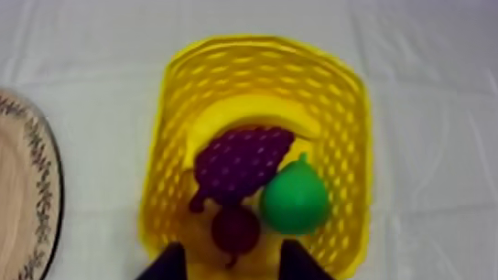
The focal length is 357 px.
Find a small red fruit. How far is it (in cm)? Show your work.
Position in the image: (234, 228)
Edge pixels: (221, 210), (250, 251)
Size in the image = sqrt((250 - 221)^2 + (251 - 210)^2) = 50 px
True size ≈ 4.9 cm
Depth = focal length * true size / size in the image = 357 * 4.9 / 50 = 35.0 cm
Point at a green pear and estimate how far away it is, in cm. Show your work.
Position in the image: (293, 199)
Edge pixels: (266, 223), (324, 181)
Size in the image = sqrt((324 - 266)^2 + (223 - 181)^2) = 72 px
True size ≈ 6.7 cm
Depth = focal length * true size / size in the image = 357 * 6.7 / 72 = 33.2 cm
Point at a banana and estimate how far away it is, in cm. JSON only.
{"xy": [241, 117], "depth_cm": 35.3}
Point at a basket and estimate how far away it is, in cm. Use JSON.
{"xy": [332, 119], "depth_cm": 35.4}
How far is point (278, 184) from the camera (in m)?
0.32
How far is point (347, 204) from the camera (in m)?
0.31
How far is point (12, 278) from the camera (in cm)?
31.9
